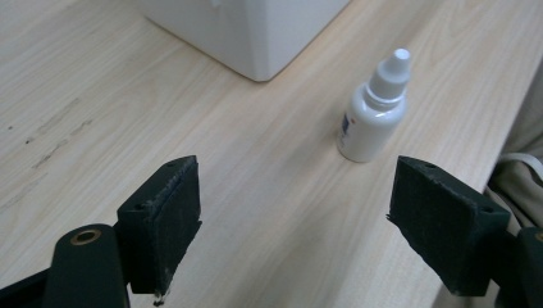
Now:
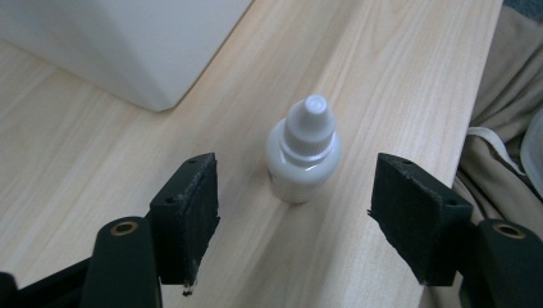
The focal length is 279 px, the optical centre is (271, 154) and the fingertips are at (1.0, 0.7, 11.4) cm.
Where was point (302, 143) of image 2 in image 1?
[385, 84]
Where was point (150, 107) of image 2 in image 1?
[253, 76]
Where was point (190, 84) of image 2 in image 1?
[286, 63]
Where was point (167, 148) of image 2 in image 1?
[258, 109]
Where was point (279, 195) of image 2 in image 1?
[344, 153]
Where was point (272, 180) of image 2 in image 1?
[345, 133]
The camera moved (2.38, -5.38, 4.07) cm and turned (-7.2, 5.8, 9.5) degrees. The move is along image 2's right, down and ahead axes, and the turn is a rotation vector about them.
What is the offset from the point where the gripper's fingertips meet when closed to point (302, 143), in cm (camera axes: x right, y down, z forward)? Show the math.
Match in image 1: (385, 84)
Lens distortion: small
With the camera's turn undone = (385, 84) rotated by (7.2, -5.8, -9.5) degrees = (342, 32)
Shift in y = 32 - 143 = -111 px
Pixels from centre = 32 - 154 = -122 px
Depth = (focal length * move down - pixels from centre * move ahead) / shift = (279 * (-5.38) - (-122) * 4.07) / (-111) = (-1501.02 - (-496.54)) / (-111) = -1004.48 / (-111) = 9.0 cm
Right of the camera = (x - centre x) * depth / focal length = (302 - 271) * 9.0 / 279 = 1.0 cm
Down from the camera = (y - centre y) * depth / focal length = (143 - 154) * 9.0 / 279 = -0.4 cm
From the fingertips = (right, down, depth) - fingertips = (1.0, -0.4, 9.0) - (1.0, 0.7, 11.4) = (0.0, -1.1, -2.4) cm
Between the fingers? maybe
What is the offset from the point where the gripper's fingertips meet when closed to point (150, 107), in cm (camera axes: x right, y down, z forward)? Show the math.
Match in image 1: (253, 76)
Lens distortion: small
With the camera's turn undone = (253, 76) rotated by (7.2, -5.8, -9.5) degrees = (207, 42)
Shift in y = 42 - 107 = -65 px
Pixels from centre = 42 - 154 = -112 px
Depth = (focal length * move down - pixels from centre * move ahead) / shift = (279 * (-5.38) - (-112) * 4.07) / (-65) = (-1501.02 - (-455.84)) / (-65) = -1045.18 / (-65) = 16.1 cm
Right of the camera = (x - centre x) * depth / focal length = (150 - 271) * 16.1 / 279 = -7.0 cm
Down from the camera = (y - centre y) * depth / focal length = (107 - 154) * 16.1 / 279 = -2.7 cm
From the fingertips = (right, down, depth) - fingertips = (-7.0, -2.7, 16.1) - (1.0, 0.7, 11.4) = (-8.0, -3.4, 4.7) cm
Between the fingers? no
